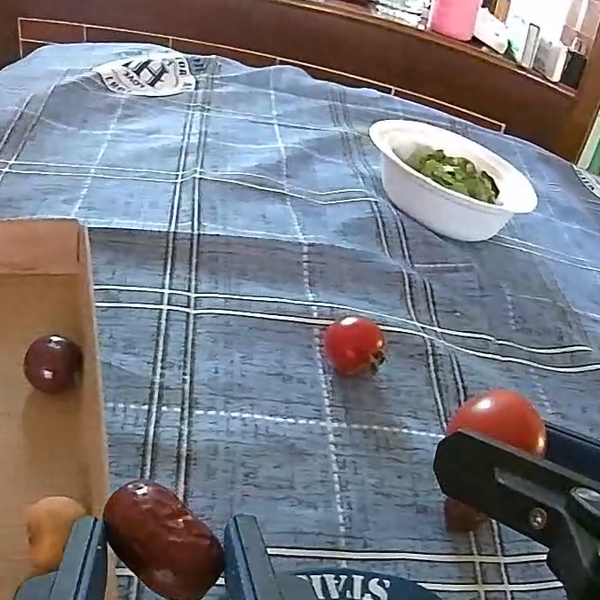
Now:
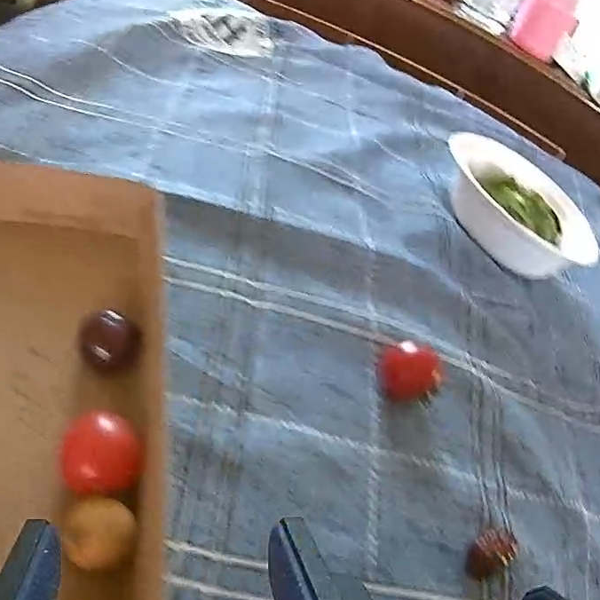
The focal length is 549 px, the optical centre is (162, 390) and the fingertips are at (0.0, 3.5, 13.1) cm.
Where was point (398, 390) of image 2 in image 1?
[346, 365]
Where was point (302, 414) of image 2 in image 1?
[251, 404]
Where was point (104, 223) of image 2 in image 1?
[40, 263]
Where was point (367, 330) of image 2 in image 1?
[308, 317]
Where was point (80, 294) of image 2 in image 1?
[24, 328]
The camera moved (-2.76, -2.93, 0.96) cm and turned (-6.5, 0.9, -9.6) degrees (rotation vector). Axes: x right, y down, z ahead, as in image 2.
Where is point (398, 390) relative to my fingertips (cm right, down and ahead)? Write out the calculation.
In image 1: (346, 365)
Lens distortion: significant, but it mostly cancels in the depth
With the camera's turn undone = (346, 365) rotated by (6.5, -0.9, 9.6) degrees = (345, 333)
Shift in y = 333 - 390 = -57 px
Pixels from centre = 333 - 390 = -57 px
Depth = (focal length * move down - pixels from centre * move ahead) / shift = (549 * (-2.93) - (-57) * 0.96) / (-57) = (-1608.57 - (-54.72)) / (-57) = -1553.85 / (-57) = 27.3 cm
Right of the camera: about 12.6 cm
Down from the camera: about 0.0 cm
From the fingertips = (right, down, depth) - fingertips = (12.6, 0.0, 27.3) - (0.0, 3.5, 13.1) = (12.6, -3.5, 14.2) cm
Between the fingers? no
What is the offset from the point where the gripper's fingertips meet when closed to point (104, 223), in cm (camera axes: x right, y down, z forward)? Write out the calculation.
In image 1: (40, 263)
Lens distortion: small
With the camera's turn undone = (40, 263) rotated by (6.5, -0.9, 9.6) degrees = (56, 175)
Shift in x = 56 - 104 = -48 px
Pixels from centre = 56 - 162 = -106 px
Depth = (focal length * move right - pixels from centre * move ahead) / shift = (549 * (-2.76) - (-106) * 0.96) / (-48) = (-1515.24 - (-101.76)) / (-48) = -1413.48 / (-48) = 29.4 cm
Right of the camera: about -3.3 cm
Down from the camera: about -9.3 cm
From the fingertips = (right, down, depth) - fingertips = (-3.3, -9.3, 29.4) - (0.0, 3.5, 13.1) = (-3.3, -12.8, 16.3) cm
Between the fingers? no
